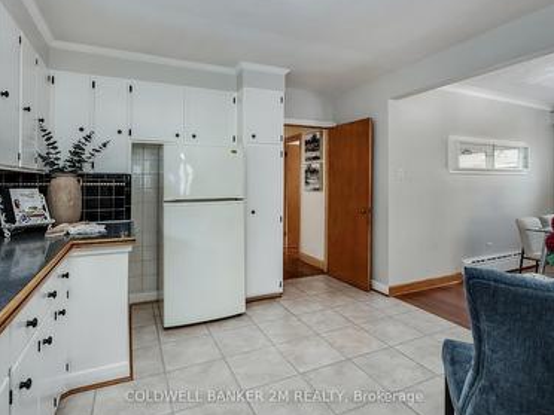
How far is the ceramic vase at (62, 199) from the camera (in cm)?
245.1
